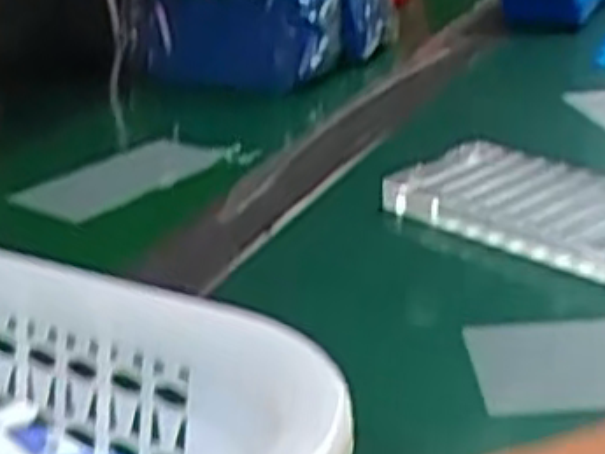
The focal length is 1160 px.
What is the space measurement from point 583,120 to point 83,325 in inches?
16.13

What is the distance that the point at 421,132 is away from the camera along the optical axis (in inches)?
26.46

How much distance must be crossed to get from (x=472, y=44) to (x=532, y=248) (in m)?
0.27

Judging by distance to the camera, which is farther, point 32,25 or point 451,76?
point 32,25

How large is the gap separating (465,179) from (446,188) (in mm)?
12

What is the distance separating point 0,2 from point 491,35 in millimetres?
854

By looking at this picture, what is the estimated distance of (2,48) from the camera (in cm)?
142.8

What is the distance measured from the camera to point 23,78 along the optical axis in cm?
143.2

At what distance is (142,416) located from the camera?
0.26 m

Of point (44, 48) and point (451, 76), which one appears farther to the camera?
point (44, 48)

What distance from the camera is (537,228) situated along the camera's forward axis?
1.546 ft

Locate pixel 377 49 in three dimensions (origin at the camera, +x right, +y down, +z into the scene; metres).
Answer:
(0.050, -0.116, 0.761)

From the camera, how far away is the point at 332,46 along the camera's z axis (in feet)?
2.29

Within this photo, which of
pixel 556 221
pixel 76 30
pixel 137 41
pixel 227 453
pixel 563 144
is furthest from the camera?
pixel 76 30

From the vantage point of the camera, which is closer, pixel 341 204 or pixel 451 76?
pixel 341 204

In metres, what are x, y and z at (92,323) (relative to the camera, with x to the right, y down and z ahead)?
(-0.049, 0.022, 0.269)

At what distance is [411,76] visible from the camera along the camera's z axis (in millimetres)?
680

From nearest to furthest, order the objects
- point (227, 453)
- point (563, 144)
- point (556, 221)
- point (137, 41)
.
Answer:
point (227, 453) → point (556, 221) → point (563, 144) → point (137, 41)

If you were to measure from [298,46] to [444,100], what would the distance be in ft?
0.30

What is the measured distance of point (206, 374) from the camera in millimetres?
254

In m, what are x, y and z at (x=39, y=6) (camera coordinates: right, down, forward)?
(-0.322, -0.271, 1.419)

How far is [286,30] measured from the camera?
68.8 cm

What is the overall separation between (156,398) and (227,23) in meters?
0.48
